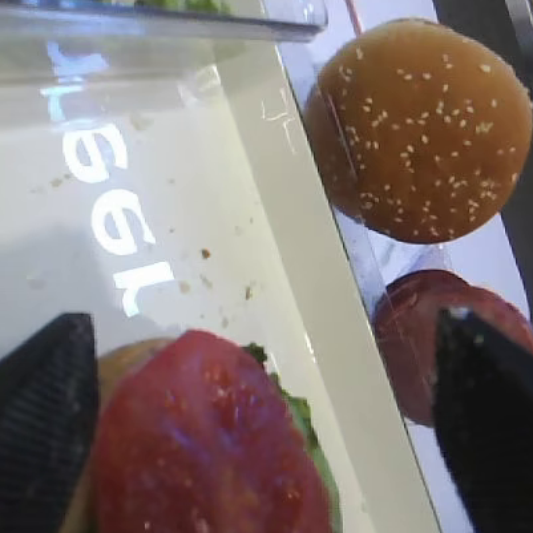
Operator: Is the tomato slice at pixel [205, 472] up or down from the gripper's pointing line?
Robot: down
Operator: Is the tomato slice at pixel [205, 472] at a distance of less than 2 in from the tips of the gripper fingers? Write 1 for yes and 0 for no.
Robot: 1
